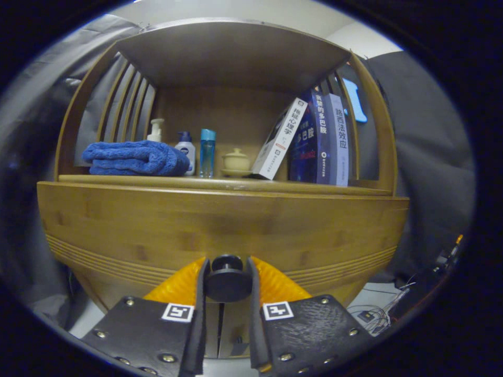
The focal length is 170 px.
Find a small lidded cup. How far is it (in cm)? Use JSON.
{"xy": [236, 161], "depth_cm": 42.2}
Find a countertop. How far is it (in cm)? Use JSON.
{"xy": [225, 184], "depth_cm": 16.7}
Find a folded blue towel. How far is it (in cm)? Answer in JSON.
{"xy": [133, 158], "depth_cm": 22.6}
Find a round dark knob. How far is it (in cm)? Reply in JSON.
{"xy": [228, 280], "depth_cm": 11.1}
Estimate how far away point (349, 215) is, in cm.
17.4
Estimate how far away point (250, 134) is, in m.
0.526
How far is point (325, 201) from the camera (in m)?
0.170
